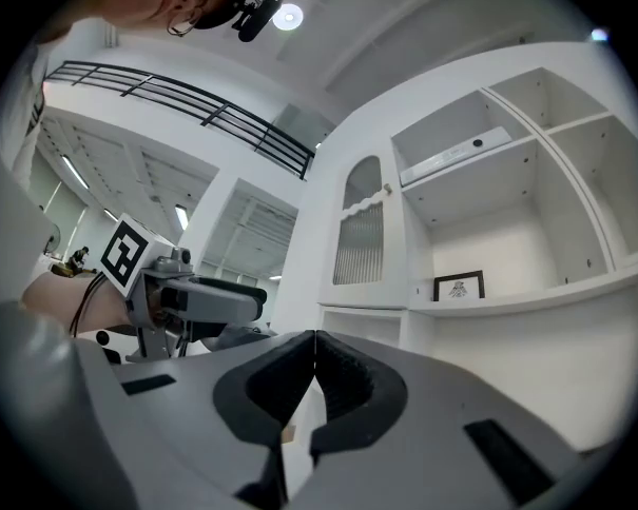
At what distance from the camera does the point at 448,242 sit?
0.460 meters

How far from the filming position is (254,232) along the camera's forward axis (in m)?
2.935

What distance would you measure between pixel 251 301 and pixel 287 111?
13.606 feet

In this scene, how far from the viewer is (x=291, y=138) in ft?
7.381

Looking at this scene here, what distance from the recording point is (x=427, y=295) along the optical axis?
39.2 centimetres

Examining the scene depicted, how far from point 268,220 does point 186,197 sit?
1612 mm

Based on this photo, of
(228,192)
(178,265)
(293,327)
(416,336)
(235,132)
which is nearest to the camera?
(178,265)

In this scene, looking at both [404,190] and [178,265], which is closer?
[178,265]

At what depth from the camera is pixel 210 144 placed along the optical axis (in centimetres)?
130.9

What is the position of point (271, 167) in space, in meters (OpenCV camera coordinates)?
(-0.574, -1.062, 1.731)

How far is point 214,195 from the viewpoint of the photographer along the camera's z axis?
51.81 inches

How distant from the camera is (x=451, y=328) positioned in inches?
14.42

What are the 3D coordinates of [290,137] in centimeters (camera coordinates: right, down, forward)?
(-47.1, -193.6, 224.0)

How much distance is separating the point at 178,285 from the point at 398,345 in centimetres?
61.5

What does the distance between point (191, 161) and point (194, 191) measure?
1.112m

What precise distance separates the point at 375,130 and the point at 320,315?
4.922ft

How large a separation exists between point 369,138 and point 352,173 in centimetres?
87.0

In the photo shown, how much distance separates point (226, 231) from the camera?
3032mm

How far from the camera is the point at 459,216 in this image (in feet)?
1.396

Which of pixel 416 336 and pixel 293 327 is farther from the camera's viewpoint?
pixel 293 327

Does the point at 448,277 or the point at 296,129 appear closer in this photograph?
the point at 448,277

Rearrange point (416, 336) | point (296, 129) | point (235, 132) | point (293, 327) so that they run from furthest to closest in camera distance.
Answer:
point (296, 129)
point (235, 132)
point (293, 327)
point (416, 336)

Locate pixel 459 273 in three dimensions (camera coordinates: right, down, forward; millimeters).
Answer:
(439, 60, 402)
